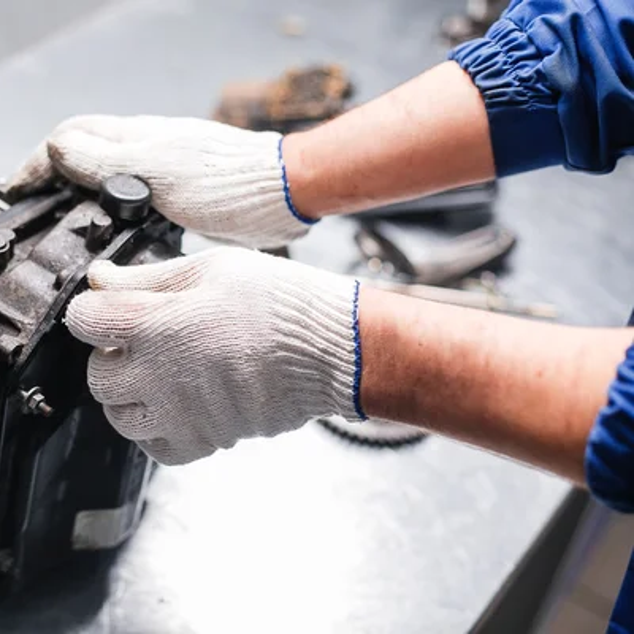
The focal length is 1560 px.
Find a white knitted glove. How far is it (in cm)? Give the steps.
Pixel: (179, 173)
Edges: (46, 141), (309, 221)
Apparent size = √((309 − 46)² + (221 − 141)²) = 275 px
True size ≈ 18.9 cm
Distance = focal length × true size / apparent size = 1560 × 18.9 / 275 = 107.2 cm
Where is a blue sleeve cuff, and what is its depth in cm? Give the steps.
Pixel: (514, 99)
Edges: (490, 29), (538, 168)
Apparent size = √((538 − 490)² + (168 − 29)²) = 147 px
True size ≈ 10.0 cm
Distance = focal length × true size / apparent size = 1560 × 10.0 / 147 = 106.1 cm
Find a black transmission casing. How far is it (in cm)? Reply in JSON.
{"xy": [3, 385], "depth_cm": 93.5}
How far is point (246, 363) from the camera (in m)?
0.944
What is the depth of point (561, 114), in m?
1.039
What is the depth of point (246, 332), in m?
0.943
